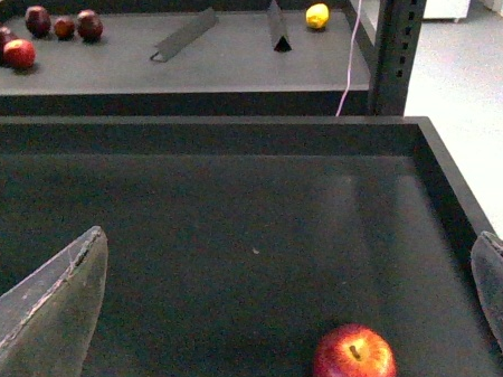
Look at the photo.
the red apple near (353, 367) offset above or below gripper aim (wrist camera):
down 12.5 inches
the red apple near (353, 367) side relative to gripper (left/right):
right
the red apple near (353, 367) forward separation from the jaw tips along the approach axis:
7.1 inches
